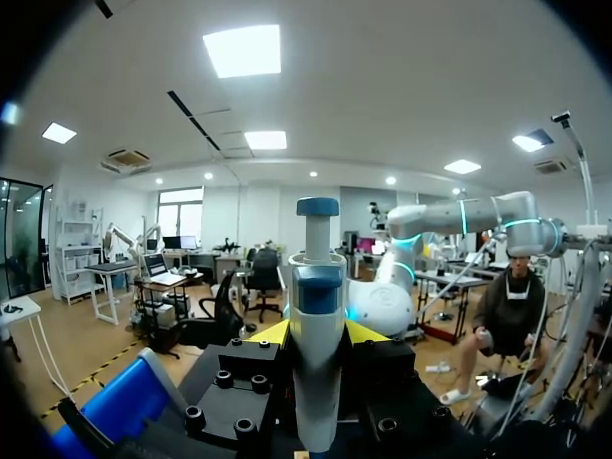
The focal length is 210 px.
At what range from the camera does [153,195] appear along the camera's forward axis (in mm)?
5245

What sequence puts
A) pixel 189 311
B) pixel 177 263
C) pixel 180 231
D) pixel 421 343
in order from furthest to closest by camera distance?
1. pixel 180 231
2. pixel 177 263
3. pixel 189 311
4. pixel 421 343

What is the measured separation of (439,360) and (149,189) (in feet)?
23.32

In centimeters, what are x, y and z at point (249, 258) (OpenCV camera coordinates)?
(-70.2, 35.4, 255.6)

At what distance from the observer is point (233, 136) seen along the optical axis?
2.84 m

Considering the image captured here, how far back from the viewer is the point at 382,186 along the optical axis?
5.36 metres

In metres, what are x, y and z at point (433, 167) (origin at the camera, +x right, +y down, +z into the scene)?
(2.605, -1.326, 3.693)

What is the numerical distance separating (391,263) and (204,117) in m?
2.70

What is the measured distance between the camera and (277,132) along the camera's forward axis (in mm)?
2752

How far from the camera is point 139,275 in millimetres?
2007

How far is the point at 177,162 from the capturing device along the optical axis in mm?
3561

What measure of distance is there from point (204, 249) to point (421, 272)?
5.02 m

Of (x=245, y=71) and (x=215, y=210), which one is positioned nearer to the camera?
(x=245, y=71)

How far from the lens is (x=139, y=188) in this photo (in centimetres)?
448.2

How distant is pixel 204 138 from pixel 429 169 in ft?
14.07

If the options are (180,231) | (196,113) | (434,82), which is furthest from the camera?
(180,231)

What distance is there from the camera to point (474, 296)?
10.509 feet

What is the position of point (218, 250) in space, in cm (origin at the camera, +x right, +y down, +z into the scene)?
(-187.8, 43.0, 427.3)

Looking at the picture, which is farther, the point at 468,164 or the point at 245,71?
the point at 468,164

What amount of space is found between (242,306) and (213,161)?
282.7cm

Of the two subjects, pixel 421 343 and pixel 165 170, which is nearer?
pixel 421 343

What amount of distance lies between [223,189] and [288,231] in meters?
2.10

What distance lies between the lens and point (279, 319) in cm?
276.5
